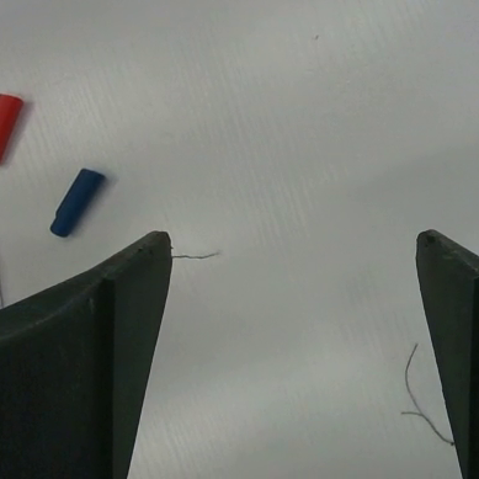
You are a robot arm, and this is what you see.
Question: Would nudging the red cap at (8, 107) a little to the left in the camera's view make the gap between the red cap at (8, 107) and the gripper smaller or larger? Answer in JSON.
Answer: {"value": "larger"}

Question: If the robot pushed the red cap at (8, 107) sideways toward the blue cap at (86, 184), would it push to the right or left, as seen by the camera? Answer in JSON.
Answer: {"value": "right"}

